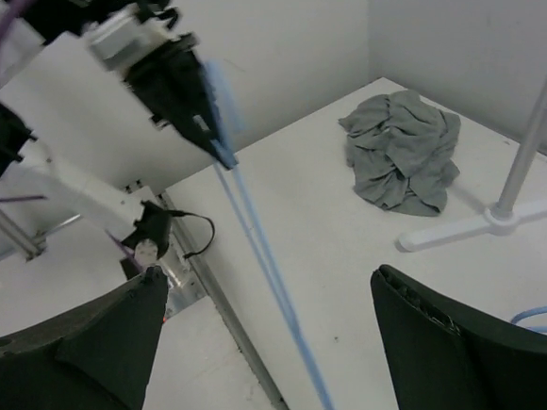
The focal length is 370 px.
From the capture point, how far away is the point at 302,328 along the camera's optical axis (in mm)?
602

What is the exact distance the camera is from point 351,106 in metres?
1.011

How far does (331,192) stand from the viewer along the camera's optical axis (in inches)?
31.52

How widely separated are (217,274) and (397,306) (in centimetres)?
62.0

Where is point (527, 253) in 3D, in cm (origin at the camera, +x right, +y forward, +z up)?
(42.5, 61.1, -8.0)

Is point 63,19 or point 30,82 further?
point 30,82

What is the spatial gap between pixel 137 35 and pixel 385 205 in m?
0.573

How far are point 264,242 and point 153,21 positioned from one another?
0.483 m

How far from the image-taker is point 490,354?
2.66 inches

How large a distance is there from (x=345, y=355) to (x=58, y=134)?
762 mm

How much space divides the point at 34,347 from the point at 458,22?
3.304ft

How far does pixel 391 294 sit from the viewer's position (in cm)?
12.3

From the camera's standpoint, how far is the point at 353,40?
3.616 ft

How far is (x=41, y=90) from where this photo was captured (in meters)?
0.768

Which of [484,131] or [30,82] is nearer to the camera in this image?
[30,82]

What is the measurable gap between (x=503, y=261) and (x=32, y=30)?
0.718 m

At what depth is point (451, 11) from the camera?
85.1 cm

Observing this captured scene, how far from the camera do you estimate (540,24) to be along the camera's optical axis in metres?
0.703

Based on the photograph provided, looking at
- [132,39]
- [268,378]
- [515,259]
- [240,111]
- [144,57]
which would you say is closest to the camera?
[132,39]

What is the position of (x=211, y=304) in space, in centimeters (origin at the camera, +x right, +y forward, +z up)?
(-11.1, 66.1, -18.0)

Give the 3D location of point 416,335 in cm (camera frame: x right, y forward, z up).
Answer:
(4.0, 10.2, -3.6)

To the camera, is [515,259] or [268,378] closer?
[268,378]

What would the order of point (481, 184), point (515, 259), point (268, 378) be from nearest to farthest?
point (268, 378) → point (515, 259) → point (481, 184)
